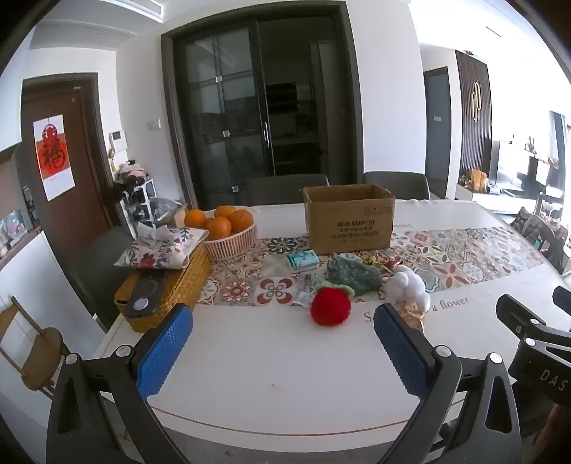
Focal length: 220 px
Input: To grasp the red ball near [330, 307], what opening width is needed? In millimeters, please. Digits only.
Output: 76
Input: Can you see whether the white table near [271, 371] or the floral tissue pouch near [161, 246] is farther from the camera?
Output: floral tissue pouch
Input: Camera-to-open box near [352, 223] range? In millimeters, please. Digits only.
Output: 540
